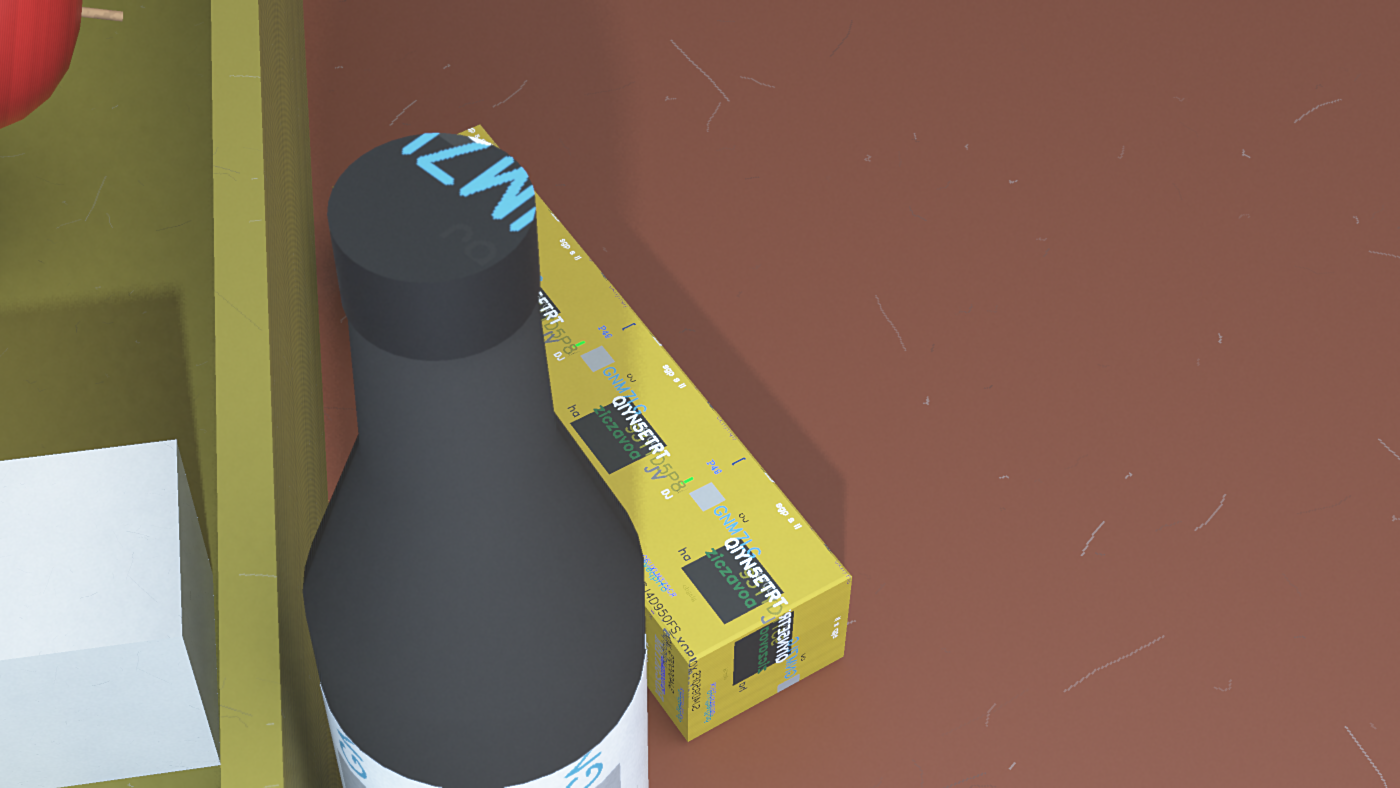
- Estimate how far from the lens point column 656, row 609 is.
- It's 52.1 centimetres away.
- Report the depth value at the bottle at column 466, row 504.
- 36.0 centimetres or so.
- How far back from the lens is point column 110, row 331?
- Roughly 61.5 centimetres.
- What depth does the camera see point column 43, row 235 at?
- It's roughly 63.7 centimetres from the lens.
